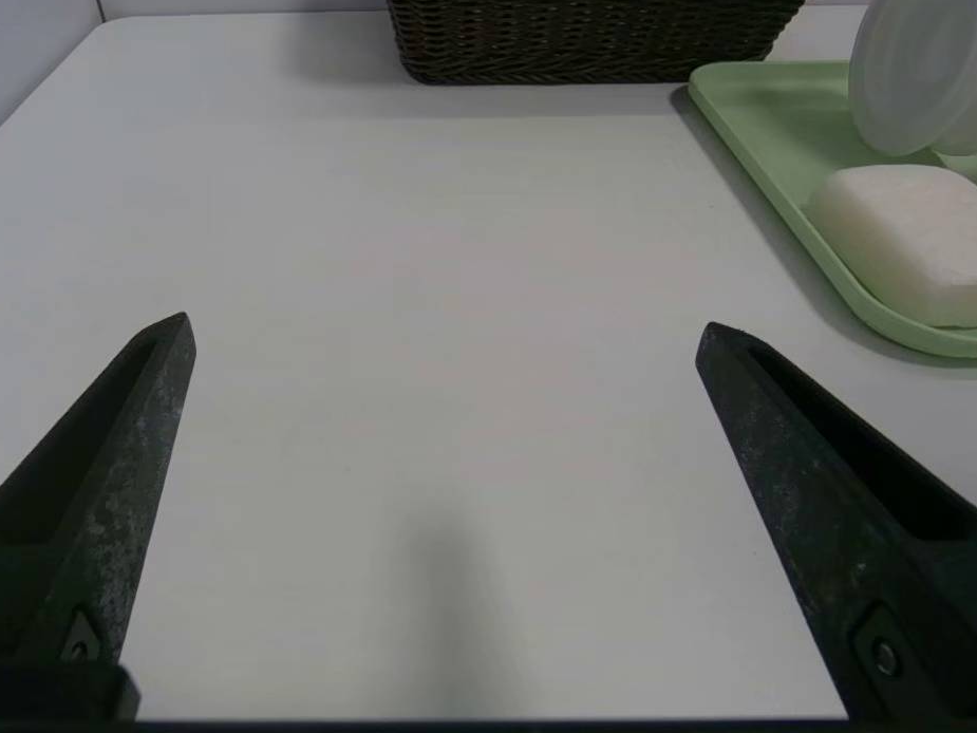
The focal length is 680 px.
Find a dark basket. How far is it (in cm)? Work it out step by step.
Pixel: (489, 26)
Edges: (394, 27), (782, 27)
Apparent size = 782 − 394 = 388 px
Actual size ≈ 24.1 cm
Distance = focal length × actual size / apparent size = 680 × 24.1 / 388 = 42.2 cm
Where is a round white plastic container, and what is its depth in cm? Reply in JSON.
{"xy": [958, 71], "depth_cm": 30.8}
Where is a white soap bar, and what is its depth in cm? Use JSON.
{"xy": [944, 254], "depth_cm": 24.7}
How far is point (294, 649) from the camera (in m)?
0.178
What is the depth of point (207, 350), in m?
0.264
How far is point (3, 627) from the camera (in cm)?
6.3
